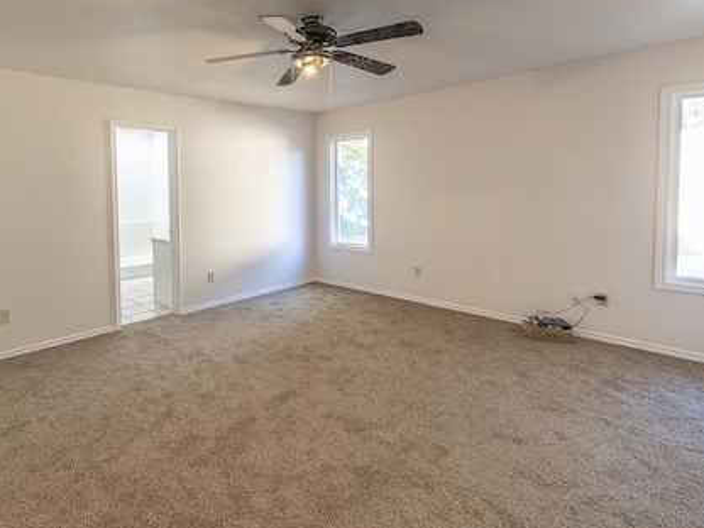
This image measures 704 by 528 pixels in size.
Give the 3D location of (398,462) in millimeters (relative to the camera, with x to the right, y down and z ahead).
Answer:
(234, 1026, 2440)

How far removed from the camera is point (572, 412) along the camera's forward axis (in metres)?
3.05

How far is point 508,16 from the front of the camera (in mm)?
3174

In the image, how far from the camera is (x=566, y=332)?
173 inches

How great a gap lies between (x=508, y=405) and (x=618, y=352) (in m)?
1.61

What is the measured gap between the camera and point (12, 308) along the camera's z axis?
13.0 feet

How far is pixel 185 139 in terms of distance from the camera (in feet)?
17.3

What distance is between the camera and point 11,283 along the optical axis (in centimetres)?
396

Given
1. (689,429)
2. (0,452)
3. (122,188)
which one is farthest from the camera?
(122,188)

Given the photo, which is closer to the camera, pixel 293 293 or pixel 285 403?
pixel 285 403

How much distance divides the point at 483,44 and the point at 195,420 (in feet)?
11.1

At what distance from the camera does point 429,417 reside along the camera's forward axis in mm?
2951

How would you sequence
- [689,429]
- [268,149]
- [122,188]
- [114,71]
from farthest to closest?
[122,188]
[268,149]
[114,71]
[689,429]

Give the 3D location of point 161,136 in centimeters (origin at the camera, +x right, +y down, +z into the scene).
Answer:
(-302, -201, 748)

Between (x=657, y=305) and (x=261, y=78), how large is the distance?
13.2 ft

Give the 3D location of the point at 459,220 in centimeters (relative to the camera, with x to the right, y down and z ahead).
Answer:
(118, -47, 544)

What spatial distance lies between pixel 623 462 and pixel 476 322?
2610mm

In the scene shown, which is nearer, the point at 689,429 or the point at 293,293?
the point at 689,429

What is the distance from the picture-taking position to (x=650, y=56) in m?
4.04

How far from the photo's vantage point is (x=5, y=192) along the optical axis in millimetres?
3894

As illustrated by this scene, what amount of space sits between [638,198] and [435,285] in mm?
2229

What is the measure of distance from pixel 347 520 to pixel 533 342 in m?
2.95
